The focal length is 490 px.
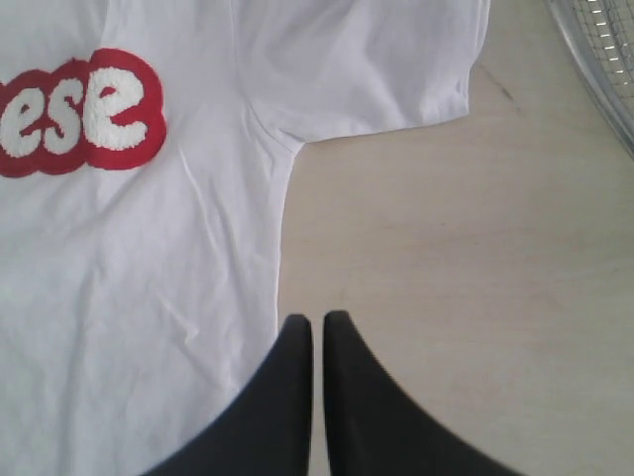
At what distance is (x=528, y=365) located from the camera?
0.23 metres

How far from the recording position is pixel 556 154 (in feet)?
0.80

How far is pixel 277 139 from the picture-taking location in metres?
0.27

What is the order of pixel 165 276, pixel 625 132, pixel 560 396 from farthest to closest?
pixel 165 276, pixel 560 396, pixel 625 132

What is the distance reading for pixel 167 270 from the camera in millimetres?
270

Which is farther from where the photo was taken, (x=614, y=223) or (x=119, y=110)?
(x=119, y=110)

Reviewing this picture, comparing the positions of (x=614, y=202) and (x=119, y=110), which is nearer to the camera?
(x=614, y=202)

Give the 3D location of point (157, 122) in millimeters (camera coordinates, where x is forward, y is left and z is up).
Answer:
(284, 92, 53)

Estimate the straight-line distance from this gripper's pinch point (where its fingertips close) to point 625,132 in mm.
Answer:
139

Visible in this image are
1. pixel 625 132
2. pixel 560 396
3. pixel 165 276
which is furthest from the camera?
pixel 165 276

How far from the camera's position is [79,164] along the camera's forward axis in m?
0.29

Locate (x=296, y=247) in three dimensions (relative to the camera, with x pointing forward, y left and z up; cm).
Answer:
(26.1, 1.0, -1.8)

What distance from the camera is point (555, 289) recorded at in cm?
23.2

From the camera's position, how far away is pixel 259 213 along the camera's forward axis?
0.27 metres

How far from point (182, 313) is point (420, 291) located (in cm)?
12.6

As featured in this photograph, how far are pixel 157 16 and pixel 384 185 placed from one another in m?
0.18

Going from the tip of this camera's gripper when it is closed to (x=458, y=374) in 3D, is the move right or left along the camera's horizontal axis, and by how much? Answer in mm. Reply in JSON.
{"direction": "right", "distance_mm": 66}

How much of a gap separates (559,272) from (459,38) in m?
0.13

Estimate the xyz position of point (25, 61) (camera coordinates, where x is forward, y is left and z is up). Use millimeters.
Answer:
(317, 187, 98)

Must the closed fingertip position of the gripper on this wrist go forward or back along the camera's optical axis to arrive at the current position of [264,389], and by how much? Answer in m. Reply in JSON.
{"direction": "back", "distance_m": 0.037}

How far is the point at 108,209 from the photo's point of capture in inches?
11.09

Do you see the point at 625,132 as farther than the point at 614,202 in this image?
No

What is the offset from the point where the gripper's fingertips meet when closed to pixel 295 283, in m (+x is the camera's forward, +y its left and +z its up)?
(0.137, 0.012, -0.002)

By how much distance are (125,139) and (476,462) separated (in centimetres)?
26.8

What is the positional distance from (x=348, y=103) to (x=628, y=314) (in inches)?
6.67

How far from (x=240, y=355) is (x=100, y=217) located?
0.11 metres

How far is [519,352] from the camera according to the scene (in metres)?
0.23
